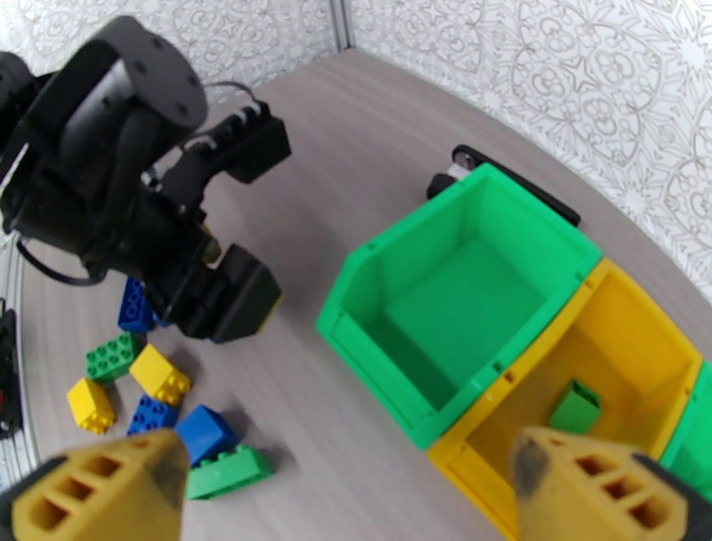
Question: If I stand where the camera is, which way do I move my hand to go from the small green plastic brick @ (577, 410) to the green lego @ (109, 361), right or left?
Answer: Left.

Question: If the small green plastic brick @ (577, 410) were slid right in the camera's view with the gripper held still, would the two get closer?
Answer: No.

